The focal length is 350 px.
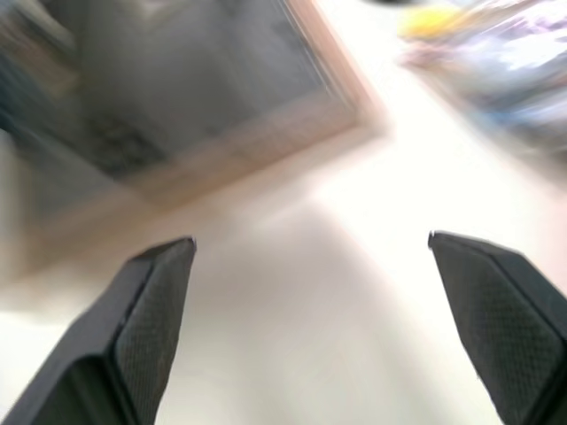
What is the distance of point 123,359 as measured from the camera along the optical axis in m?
0.06

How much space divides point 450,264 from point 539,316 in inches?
1.28

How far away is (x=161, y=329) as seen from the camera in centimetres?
7.6

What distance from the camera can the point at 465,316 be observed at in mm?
85

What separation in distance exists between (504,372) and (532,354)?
1.0cm

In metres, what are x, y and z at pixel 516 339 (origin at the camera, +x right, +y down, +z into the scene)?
(0.045, 0.024, 0.066)

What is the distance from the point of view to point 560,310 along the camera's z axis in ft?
0.20

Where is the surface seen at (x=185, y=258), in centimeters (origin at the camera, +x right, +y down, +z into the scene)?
(-2.5, 1.2, 9.5)

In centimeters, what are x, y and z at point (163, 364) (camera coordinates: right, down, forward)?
(-2.6, 3.4, 7.8)

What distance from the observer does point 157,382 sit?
74 mm

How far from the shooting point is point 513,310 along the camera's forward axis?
0.219 ft

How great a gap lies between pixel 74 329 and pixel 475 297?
84mm

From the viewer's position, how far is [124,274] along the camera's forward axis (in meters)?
0.07

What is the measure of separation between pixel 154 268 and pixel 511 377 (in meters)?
0.07

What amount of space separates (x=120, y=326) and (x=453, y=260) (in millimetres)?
80

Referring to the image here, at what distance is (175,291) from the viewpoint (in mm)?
86

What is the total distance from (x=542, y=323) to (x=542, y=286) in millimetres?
10

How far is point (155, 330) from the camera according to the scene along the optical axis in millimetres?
72
